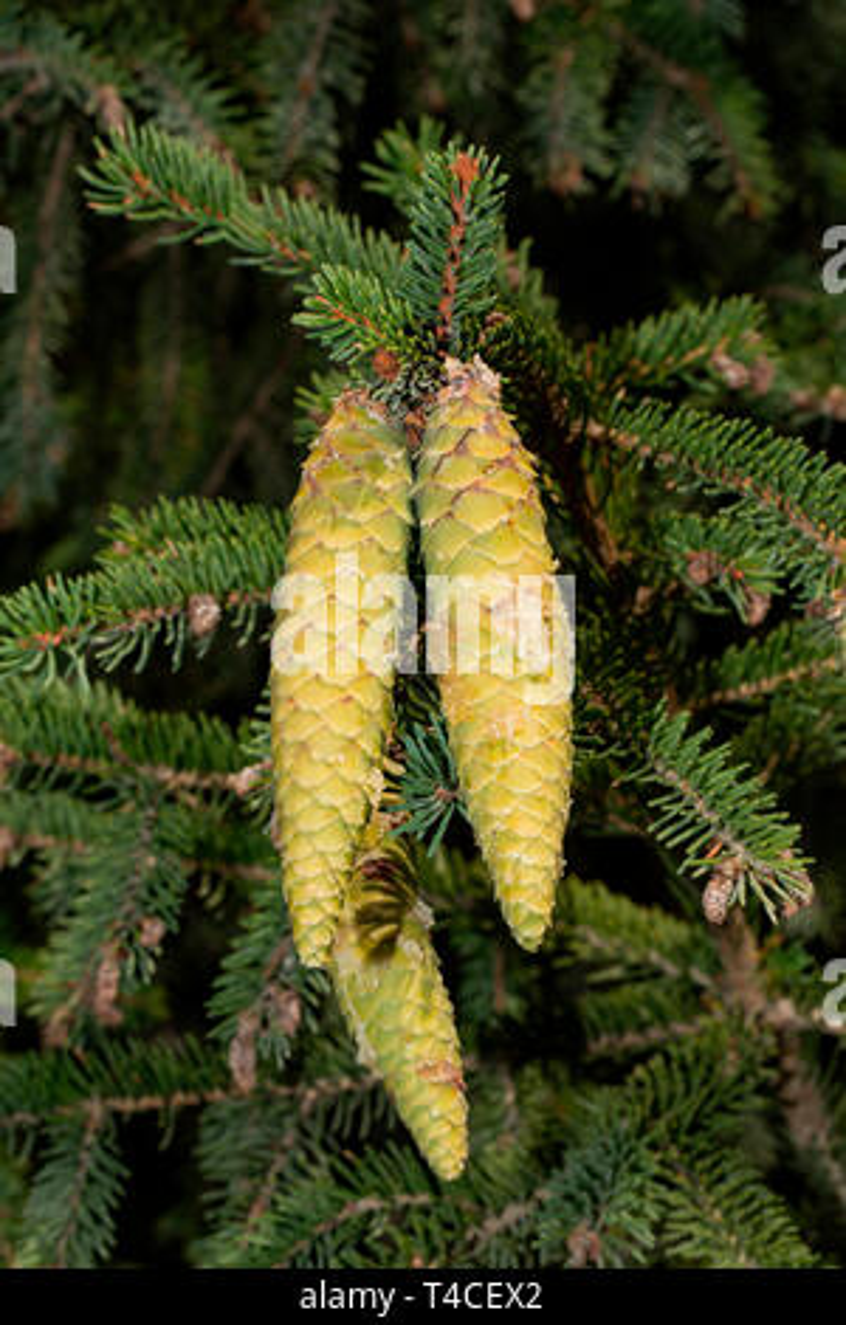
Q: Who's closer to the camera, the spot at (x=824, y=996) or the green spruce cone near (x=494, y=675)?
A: the green spruce cone near (x=494, y=675)
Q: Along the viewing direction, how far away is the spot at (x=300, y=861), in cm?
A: 40.0 centimetres
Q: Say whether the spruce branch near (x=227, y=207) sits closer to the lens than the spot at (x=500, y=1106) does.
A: yes
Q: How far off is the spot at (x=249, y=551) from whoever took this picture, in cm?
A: 50.1 centimetres
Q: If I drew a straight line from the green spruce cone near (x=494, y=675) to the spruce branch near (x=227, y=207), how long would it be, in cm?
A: 17.4 centimetres
